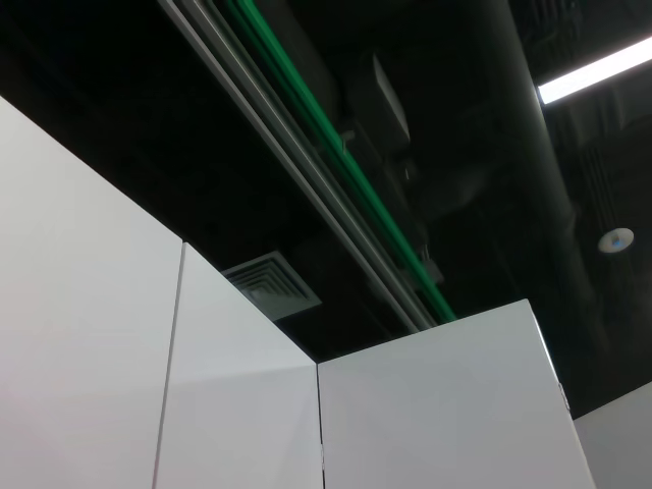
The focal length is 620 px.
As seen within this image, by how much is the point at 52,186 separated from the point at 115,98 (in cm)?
178.8

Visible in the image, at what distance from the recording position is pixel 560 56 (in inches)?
106.26

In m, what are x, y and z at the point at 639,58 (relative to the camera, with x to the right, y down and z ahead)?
(1.383, -0.818, 2.707)

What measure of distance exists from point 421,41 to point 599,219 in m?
1.740

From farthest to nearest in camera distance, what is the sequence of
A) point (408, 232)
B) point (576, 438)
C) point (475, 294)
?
point (475, 294)
point (408, 232)
point (576, 438)

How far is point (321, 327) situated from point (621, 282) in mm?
2051

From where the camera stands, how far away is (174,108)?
2.400 m

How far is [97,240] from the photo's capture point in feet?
2.390

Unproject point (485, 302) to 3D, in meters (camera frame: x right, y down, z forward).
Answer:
(1.052, 0.347, 3.941)

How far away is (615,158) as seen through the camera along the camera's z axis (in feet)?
10.778

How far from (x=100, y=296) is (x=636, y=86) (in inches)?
114.81

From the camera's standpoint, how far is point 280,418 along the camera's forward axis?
962 mm

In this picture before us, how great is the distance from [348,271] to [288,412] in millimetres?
2194

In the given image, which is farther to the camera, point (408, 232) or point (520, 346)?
point (408, 232)

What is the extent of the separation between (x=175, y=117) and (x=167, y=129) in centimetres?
7.1

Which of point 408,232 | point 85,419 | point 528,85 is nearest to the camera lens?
point 85,419

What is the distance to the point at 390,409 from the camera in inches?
40.78

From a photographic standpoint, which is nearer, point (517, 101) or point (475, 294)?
point (517, 101)

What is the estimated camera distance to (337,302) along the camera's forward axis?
10.995ft

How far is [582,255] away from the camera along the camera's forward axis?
3.831 meters

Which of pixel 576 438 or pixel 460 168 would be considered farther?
pixel 460 168

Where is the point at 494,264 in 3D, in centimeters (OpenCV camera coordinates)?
(103.4, 10.0, 367.3)

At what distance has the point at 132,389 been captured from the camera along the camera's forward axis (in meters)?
0.690
